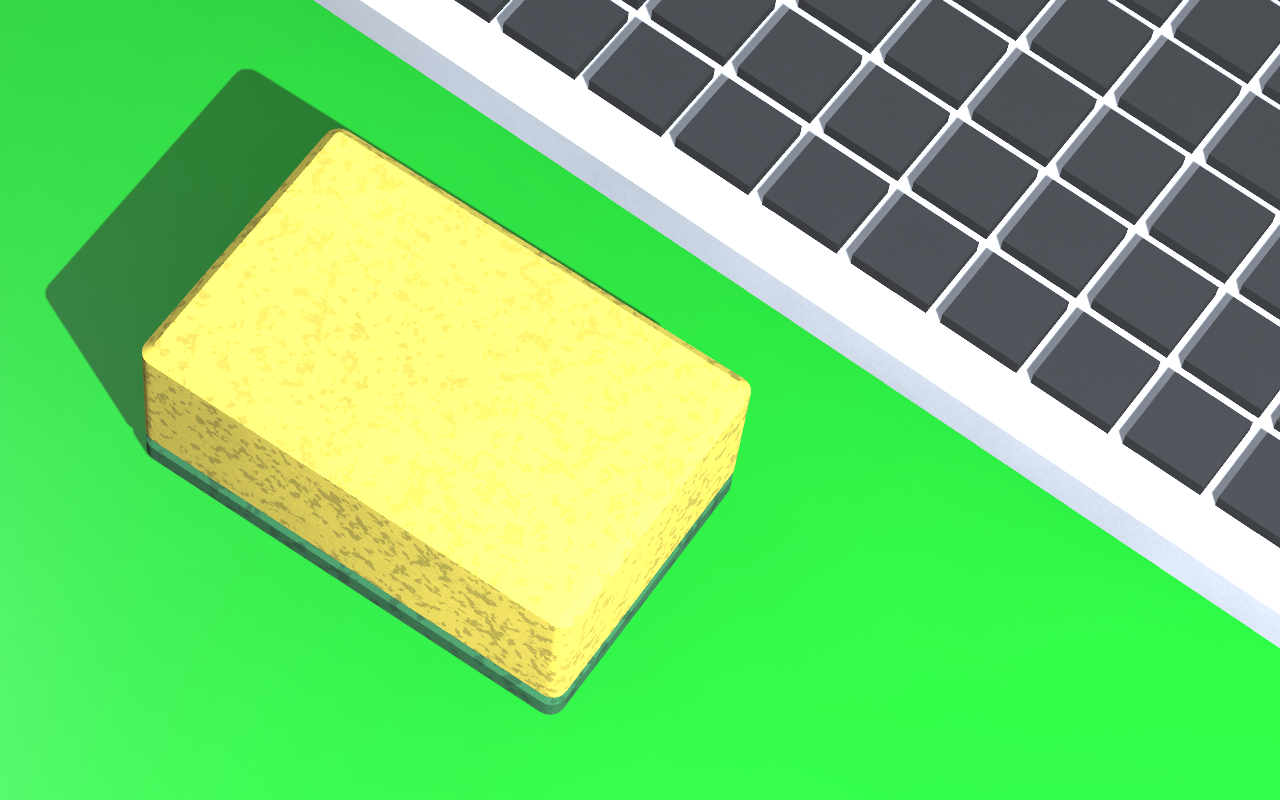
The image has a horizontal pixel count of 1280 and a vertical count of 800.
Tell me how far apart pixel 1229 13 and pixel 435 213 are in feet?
0.514

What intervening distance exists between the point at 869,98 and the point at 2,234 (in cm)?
15.5

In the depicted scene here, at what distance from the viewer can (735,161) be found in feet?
2.392

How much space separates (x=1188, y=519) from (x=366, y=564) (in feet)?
0.458

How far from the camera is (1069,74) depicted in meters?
0.747

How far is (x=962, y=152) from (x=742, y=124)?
0.129ft

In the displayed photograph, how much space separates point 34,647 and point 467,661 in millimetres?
72

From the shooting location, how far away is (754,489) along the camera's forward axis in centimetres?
71.8

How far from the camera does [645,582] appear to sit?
2.284ft

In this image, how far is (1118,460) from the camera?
0.710 meters

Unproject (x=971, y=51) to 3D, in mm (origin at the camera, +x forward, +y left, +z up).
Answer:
(744, -59, 62)

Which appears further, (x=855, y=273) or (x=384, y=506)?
(x=855, y=273)

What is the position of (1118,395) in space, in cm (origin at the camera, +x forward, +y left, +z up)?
(71.3, -8.2, 0.1)

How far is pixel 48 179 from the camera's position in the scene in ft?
2.414

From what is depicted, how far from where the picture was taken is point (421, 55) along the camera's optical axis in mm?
746

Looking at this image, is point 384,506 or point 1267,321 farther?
point 1267,321

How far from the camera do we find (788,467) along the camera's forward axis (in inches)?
28.36

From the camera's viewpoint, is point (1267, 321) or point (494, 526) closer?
point (494, 526)

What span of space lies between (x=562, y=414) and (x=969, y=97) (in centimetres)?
11.1

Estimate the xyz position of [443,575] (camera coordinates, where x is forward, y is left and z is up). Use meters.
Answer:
(0.675, 0.032, -0.028)

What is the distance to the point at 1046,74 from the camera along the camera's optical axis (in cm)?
74.3
